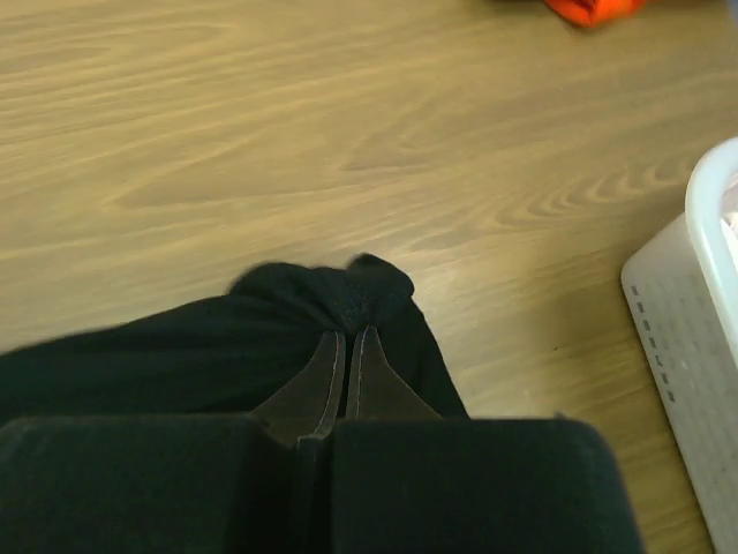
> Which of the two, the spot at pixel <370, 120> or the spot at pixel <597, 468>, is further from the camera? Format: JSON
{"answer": "spot at pixel <370, 120>"}
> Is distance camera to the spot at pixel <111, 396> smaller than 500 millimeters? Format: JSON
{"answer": true}
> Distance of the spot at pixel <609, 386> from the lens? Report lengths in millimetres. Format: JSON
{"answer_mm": 274}
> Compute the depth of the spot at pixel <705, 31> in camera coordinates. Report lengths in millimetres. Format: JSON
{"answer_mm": 325}
